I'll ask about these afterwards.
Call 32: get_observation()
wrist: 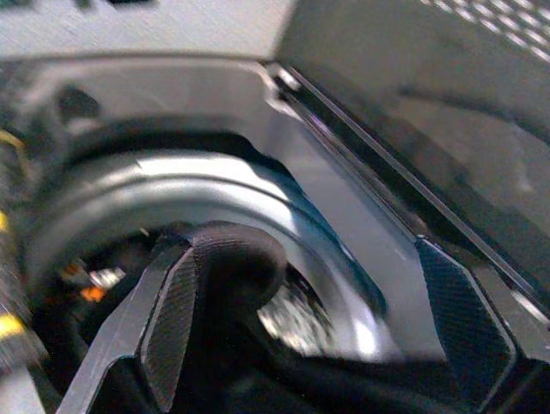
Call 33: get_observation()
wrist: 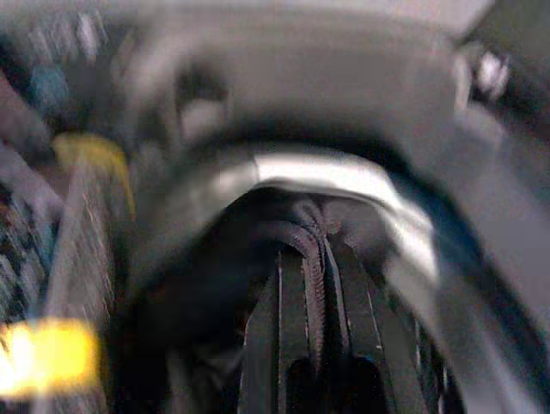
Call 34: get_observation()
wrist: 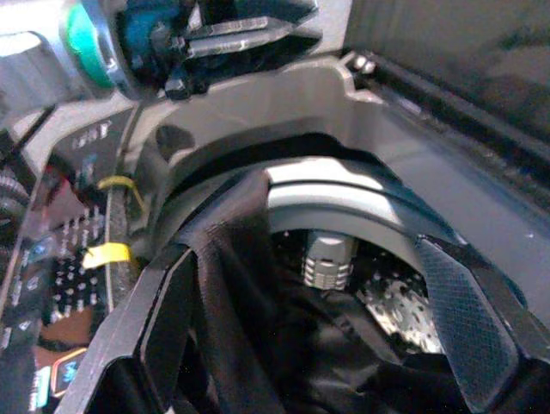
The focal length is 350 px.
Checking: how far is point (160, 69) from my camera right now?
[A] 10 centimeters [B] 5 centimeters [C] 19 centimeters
[C]
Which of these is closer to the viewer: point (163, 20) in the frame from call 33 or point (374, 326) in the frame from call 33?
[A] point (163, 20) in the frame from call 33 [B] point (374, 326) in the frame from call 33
[B]
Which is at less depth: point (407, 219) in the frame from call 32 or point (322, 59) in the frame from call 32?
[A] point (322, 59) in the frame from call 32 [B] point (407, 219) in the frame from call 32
[B]
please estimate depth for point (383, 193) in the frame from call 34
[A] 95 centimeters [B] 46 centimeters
[B]
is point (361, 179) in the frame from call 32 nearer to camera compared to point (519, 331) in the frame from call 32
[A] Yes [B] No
[B]
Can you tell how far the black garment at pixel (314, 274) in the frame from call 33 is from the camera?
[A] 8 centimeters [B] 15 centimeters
[A]
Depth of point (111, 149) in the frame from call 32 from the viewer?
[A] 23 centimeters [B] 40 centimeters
[B]
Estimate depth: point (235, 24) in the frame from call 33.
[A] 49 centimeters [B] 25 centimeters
[B]
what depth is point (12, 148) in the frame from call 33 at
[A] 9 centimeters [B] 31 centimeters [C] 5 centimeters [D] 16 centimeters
[D]
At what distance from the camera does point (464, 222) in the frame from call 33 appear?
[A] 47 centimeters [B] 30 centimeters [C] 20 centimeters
[B]
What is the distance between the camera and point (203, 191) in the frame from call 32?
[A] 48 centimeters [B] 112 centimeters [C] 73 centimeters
[A]
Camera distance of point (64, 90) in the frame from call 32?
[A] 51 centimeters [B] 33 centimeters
[B]
